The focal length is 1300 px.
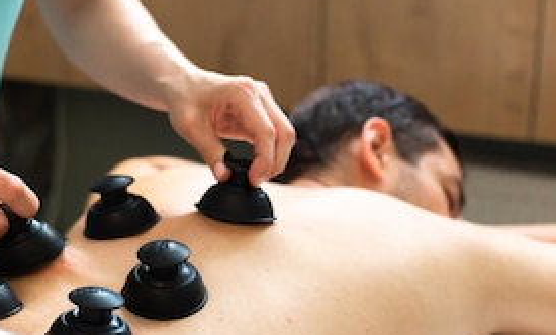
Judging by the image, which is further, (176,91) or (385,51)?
(385,51)

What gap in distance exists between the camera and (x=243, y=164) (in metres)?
1.37

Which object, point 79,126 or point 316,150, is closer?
point 316,150

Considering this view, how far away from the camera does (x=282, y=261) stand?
4.37 feet

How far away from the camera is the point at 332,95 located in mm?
1783

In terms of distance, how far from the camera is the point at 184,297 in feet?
3.95

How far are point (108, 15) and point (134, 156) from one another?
1.42m

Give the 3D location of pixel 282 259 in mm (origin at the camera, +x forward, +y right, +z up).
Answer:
(1333, 4, -94)

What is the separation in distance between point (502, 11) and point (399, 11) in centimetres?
19

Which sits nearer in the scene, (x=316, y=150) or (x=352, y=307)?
(x=352, y=307)

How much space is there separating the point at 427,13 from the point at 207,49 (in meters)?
0.45

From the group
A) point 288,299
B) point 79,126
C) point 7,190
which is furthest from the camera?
point 79,126

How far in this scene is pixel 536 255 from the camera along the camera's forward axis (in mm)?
1572

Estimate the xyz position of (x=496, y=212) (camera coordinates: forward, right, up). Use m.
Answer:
(2.52, 0.42, -0.09)

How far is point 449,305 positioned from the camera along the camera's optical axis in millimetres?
1444

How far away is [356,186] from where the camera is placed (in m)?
1.67

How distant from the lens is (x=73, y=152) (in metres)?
3.00

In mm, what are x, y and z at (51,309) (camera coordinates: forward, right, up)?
(1188, -209, -131)

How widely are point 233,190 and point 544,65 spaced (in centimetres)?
108

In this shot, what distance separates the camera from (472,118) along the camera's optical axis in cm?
238

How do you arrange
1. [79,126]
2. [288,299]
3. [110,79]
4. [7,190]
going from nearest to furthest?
[7,190]
[288,299]
[110,79]
[79,126]

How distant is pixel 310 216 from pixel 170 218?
154mm

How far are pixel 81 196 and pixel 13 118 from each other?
0.26 meters
